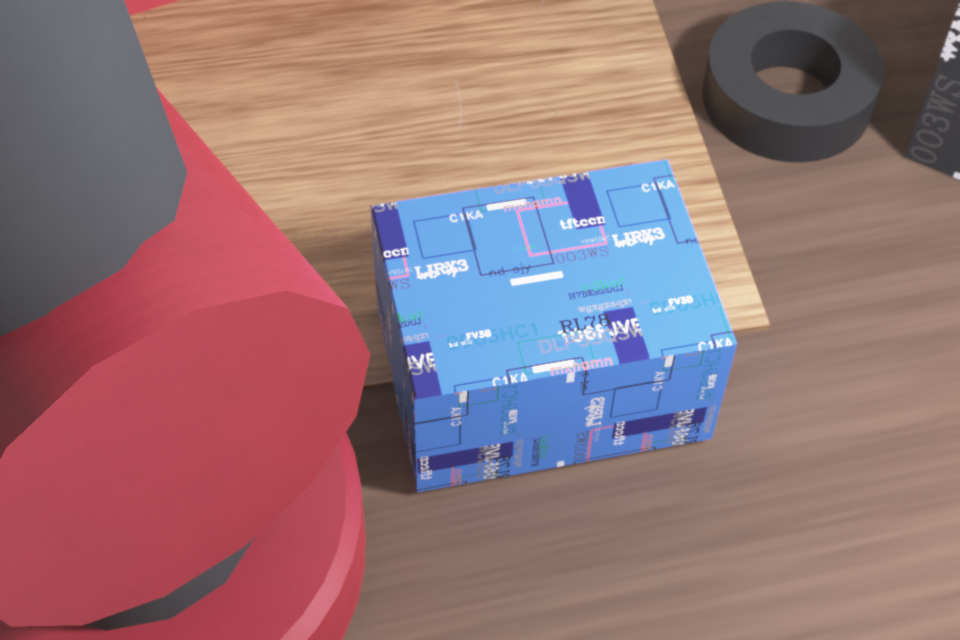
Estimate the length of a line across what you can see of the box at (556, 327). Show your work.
Real span ≈ 8.6 cm
Opposite edges: (530, 181), (581, 461)
Span in pixels = √((581 − 530)² + (461 − 181)²) = 285 px
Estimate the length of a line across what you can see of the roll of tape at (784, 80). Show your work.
Real span ≈ 5.9 cm
Opposite edges: (707, 65), (876, 98)
Span in pixels = √((876 − 707)² + (98 − 65)²) = 172 px
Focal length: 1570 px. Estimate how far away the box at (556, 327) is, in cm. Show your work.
Distance = focal length × real span ÷ span in pixels = 1570 × 8.6 ÷ 285 = 47.4 cm
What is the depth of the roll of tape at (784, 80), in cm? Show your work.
Distance = focal length × real span ÷ span in pixels = 1570 × 5.9 ÷ 172 = 53.9 cm
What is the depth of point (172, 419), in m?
0.314
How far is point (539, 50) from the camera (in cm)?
57.8
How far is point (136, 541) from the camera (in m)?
0.338
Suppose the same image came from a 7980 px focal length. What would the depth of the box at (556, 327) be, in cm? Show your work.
Distance = focal length × real span ÷ span in pixels = 7980 × 8.6 ÷ 285 = 240.8 cm
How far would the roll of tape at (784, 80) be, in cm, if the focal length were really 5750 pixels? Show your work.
Distance = focal length × real span ÷ span in pixels = 5750 × 5.9 ÷ 172 = 197.2 cm
